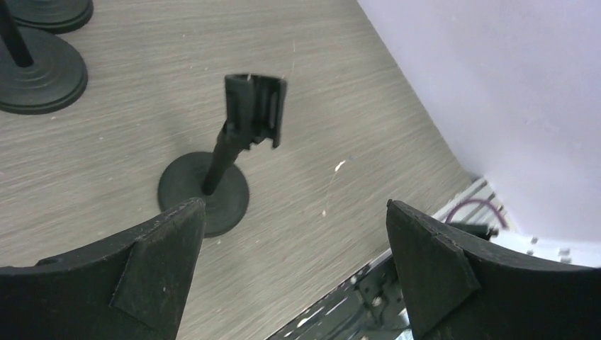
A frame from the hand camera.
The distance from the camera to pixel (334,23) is 62.9 cm.
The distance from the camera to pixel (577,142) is 49.7 cm.
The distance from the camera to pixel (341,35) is 62.4 cm.
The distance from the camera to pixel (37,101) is 33.7 cm.
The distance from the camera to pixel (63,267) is 6.8 cm.
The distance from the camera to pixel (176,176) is 37.1 cm.
